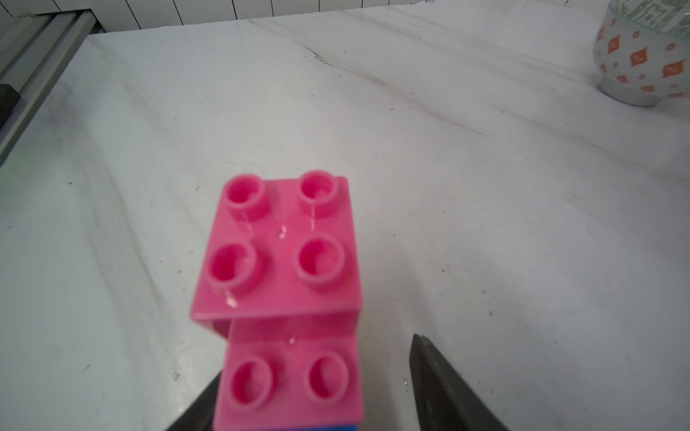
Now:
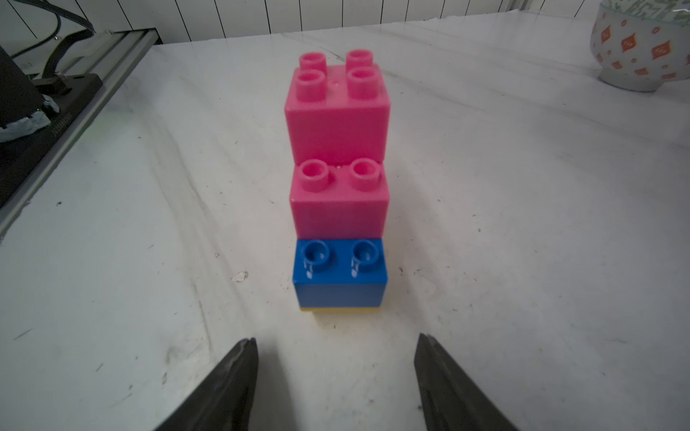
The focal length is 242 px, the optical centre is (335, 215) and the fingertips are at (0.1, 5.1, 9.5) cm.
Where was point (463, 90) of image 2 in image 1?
[459, 105]
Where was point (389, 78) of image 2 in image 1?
[377, 89]
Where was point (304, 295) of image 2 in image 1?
out of view
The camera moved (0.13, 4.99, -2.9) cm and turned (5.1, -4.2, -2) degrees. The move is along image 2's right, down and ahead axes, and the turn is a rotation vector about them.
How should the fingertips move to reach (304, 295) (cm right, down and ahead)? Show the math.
Match in image 1: out of view, so can't triangulate
Estimated depth ~ 8.8 cm
Right of the camera ~ -1.1 cm
Down from the camera ~ 2.7 cm
From the fingertips = (right, down, depth) - fingertips = (-1.1, 2.7, 8.8) - (0.1, 5.1, 9.5) = (-1.2, -2.4, -0.7) cm
Between the fingers? no
